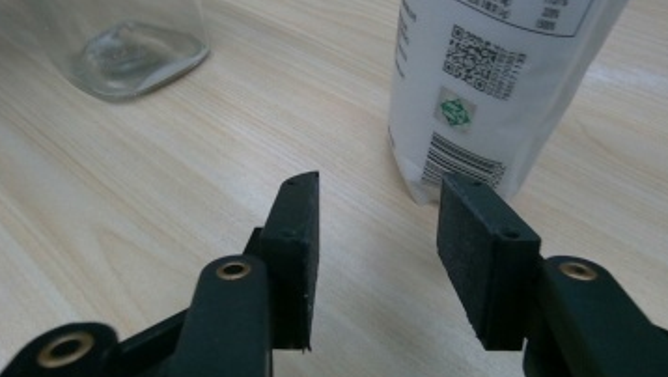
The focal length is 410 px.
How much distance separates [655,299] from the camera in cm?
14.6

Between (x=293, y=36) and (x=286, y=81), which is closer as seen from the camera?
(x=286, y=81)

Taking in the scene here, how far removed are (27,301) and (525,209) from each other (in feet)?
0.623

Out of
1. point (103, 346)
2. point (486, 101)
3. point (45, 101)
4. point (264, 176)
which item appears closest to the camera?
point (103, 346)

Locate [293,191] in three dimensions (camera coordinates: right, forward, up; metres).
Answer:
(-0.009, 0.093, -0.001)

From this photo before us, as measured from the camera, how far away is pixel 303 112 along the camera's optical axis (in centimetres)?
20.5

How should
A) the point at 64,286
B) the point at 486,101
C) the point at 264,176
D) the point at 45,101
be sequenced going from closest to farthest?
the point at 486,101 → the point at 64,286 → the point at 264,176 → the point at 45,101

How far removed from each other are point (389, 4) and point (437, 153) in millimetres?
182

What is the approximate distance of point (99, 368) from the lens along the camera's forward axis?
5.5 centimetres

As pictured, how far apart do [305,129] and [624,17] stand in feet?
0.839

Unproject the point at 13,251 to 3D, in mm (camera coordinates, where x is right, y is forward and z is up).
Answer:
(-118, 152, -23)

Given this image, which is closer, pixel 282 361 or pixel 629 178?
pixel 282 361

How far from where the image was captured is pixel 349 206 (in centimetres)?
16.9

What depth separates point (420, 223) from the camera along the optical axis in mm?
165

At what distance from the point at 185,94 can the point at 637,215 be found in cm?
21.9

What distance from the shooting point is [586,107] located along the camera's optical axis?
213 mm

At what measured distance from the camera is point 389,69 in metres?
0.230

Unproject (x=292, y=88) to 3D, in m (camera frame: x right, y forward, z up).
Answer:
(-0.022, 0.217, 0.053)

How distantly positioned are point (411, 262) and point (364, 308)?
26mm

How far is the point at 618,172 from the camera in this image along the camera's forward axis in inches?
7.24

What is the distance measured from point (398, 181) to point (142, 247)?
0.106m

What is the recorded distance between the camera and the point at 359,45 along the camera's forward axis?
24.4 centimetres

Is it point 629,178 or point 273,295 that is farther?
point 629,178
